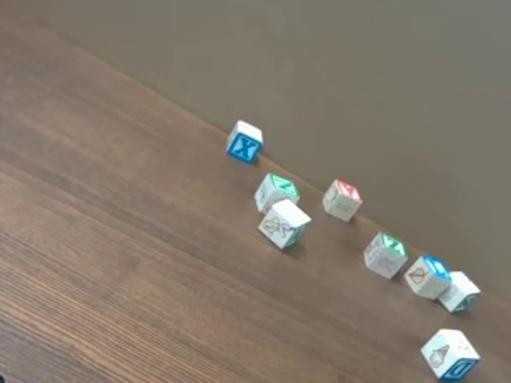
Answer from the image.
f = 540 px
Supposing the image were spun a quarter turn twice, would the blue-faced cube @ <450, 353> lie to the right or left of the pale cube @ <283, 225>? -> left
To protect a centred gripper from the blue-faced cube @ <450, 353>, on which side should a bumper pad go, left or right? -> right
